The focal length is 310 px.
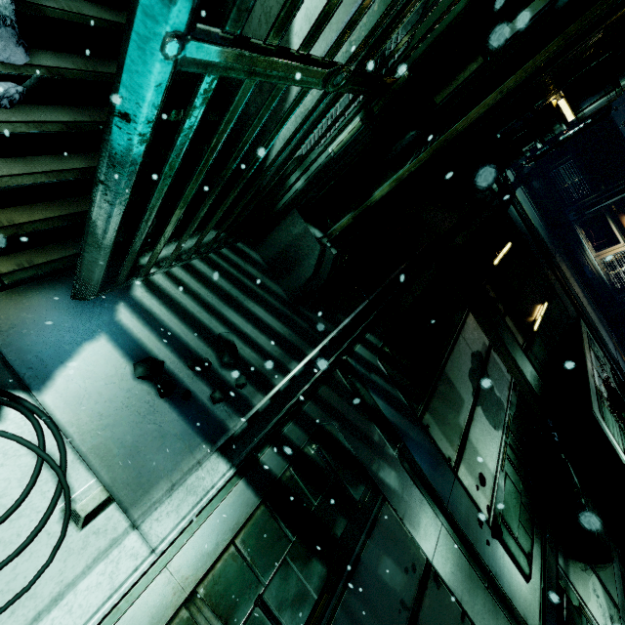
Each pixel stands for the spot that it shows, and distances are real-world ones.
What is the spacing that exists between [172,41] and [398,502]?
313cm

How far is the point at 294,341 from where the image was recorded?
8.45 ft

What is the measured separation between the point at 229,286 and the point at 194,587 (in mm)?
1772

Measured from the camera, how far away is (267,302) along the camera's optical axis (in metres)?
2.54

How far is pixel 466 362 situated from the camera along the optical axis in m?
4.35

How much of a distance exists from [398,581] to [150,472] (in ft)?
6.66

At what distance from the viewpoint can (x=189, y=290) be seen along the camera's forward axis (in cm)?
216

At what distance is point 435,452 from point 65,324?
3286mm

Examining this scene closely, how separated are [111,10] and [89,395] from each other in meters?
1.96

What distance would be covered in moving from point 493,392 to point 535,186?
931 cm

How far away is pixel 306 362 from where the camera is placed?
101 inches

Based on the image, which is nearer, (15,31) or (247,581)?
(15,31)

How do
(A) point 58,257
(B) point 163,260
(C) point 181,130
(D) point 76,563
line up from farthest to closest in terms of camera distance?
1. (B) point 163,260
2. (A) point 58,257
3. (D) point 76,563
4. (C) point 181,130

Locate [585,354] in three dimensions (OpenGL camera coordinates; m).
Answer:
(5.60, -0.87, -6.41)

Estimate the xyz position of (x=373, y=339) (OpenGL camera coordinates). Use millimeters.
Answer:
(634, -279, -3246)

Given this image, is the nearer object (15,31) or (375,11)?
(15,31)

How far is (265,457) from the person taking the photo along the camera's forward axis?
6.75ft

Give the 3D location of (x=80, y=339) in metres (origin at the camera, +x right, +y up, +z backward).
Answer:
(-1.23, -0.14, -1.66)

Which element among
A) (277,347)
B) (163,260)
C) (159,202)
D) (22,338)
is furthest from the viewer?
(277,347)

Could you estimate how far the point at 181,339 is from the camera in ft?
6.55

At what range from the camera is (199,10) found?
1.86 metres

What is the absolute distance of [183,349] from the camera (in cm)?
198

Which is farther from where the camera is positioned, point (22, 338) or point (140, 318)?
point (140, 318)
